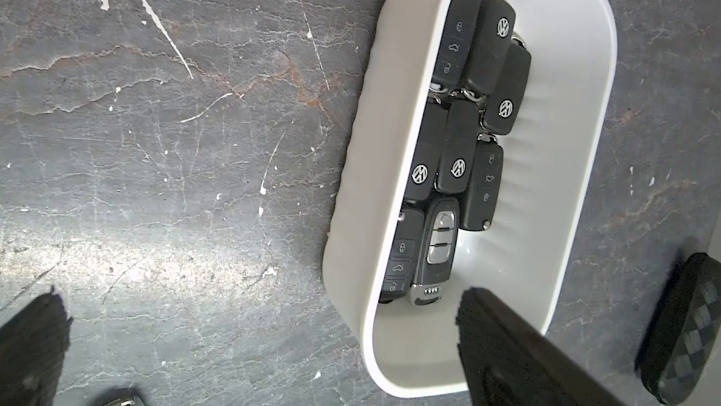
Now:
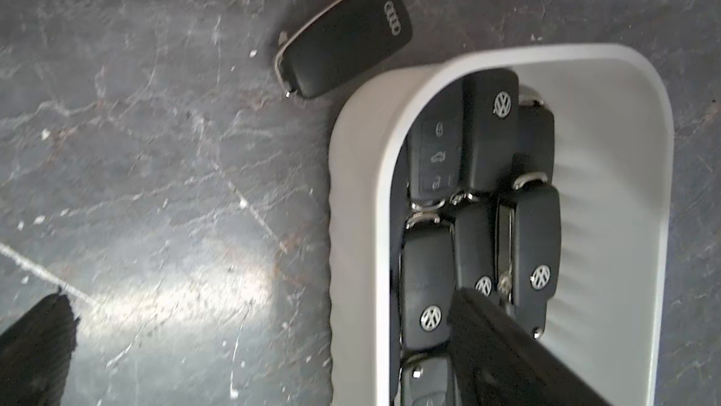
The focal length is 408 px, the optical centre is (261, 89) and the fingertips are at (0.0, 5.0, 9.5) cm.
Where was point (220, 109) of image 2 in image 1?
out of view
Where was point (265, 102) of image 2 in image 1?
out of view
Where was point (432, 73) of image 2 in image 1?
out of view
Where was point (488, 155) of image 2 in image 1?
[484, 64]
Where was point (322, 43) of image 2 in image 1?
out of view
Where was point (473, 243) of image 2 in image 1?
[459, 129]
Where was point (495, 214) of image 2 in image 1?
[480, 115]
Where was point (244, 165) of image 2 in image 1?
[318, 4]
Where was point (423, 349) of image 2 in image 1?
[408, 199]
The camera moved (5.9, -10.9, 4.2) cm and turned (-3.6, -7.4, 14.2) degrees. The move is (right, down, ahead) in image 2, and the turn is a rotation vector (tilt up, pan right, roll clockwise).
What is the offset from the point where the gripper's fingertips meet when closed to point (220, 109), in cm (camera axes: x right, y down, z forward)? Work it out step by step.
Match in image 1: out of view, so can't triangulate
Depth: about 19.1 cm
Right of the camera = (x - centre x) * depth / focal length = (220 - 261) * 19.1 / 408 = -1.9 cm
Down from the camera = (y - centre y) * depth / focal length = (109 - 89) * 19.1 / 408 = 0.9 cm
Offset = (right, down, depth) - fingertips = (-1.9, 0.9, 19.1) - (0.0, 5.0, 9.5) = (-1.9, -4.1, 9.6) cm
Would the fingertips close on that exact spot? no
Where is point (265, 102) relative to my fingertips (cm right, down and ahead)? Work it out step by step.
Match in image 1: out of view, so can't triangulate
Depth: about 19.7 cm
Right of the camera = (x - centre x) * depth / focal length = (265 - 261) * 19.7 / 408 = 0.2 cm
Down from the camera = (y - centre y) * depth / focal length = (102 - 89) * 19.7 / 408 = 0.6 cm
Offset = (right, down, depth) - fingertips = (0.2, 0.6, 19.7) - (0.0, 5.0, 9.5) = (0.2, -4.4, 10.2) cm
Would the fingertips close on that exact spot? no
